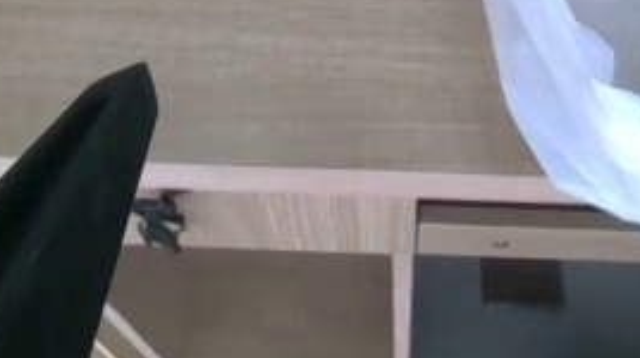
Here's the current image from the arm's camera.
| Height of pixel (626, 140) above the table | 0.08 m |
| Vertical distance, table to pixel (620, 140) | 0.08 m |
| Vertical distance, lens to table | 0.36 m |
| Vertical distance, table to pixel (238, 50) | 0.00 m |
